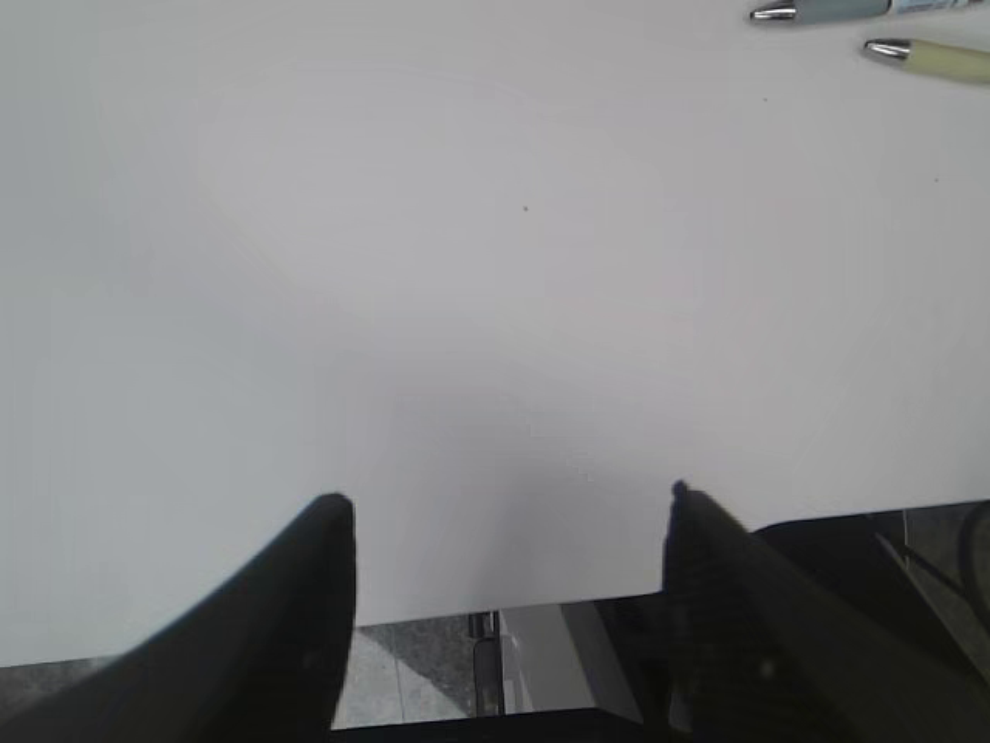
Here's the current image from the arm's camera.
To face the pen located at (925,58) head-on, the arm should shift in its camera frame up.
To line up with the pen located at (925,58), the gripper must shift right.
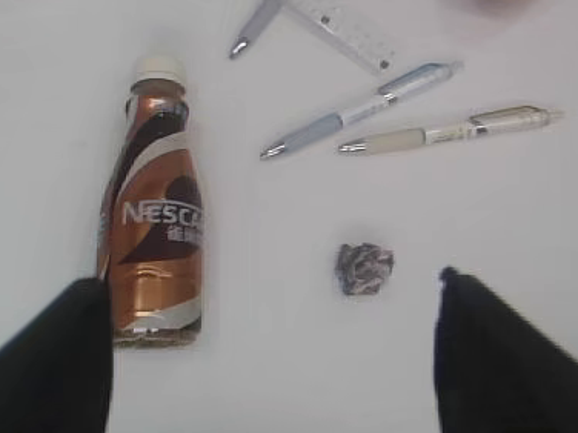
To line up with the coffee bottle located at (148,263), the gripper must shift left.
